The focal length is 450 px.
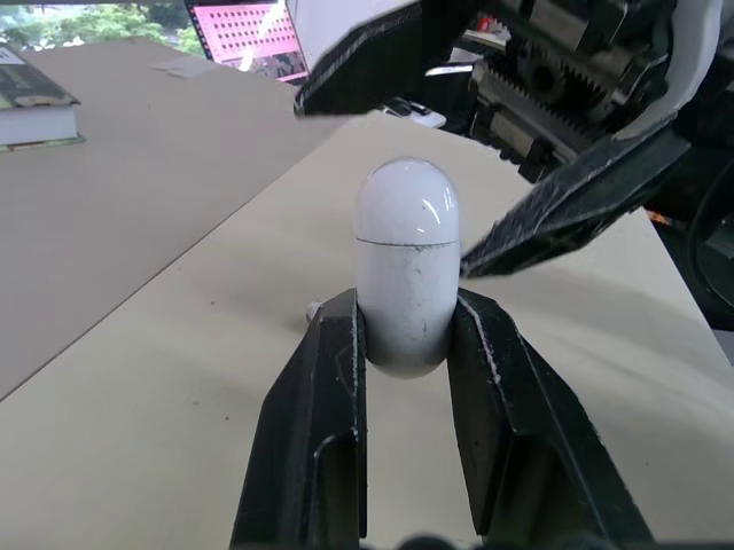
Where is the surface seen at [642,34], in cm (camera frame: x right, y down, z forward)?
(6.6, -6.0, 11.0)

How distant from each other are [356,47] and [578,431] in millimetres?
112

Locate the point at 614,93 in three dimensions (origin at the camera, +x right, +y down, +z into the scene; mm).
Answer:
(63, -49, 118)

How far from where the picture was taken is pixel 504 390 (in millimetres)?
65

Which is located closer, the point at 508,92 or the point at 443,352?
the point at 443,352

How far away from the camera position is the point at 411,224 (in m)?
0.078

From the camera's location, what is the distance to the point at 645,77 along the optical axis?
111 mm

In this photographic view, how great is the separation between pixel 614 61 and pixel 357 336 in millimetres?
99

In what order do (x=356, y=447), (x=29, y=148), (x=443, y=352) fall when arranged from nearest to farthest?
(x=356, y=447), (x=443, y=352), (x=29, y=148)

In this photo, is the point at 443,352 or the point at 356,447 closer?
the point at 356,447

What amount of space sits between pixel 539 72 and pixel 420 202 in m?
0.082

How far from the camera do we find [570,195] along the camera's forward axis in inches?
3.95

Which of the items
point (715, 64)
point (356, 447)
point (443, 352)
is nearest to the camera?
point (356, 447)

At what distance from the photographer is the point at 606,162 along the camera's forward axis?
106mm

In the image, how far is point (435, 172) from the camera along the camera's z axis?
0.083m

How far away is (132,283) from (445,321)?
0.176 m

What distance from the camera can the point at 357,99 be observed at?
0.441 feet

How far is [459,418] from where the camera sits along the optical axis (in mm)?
80

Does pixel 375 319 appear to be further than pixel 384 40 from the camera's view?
No

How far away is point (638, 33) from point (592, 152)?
32 mm

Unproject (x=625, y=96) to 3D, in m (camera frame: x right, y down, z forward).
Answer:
(0.065, -0.047, 0.115)

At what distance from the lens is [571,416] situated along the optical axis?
6.3 centimetres

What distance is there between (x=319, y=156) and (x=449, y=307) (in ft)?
0.974
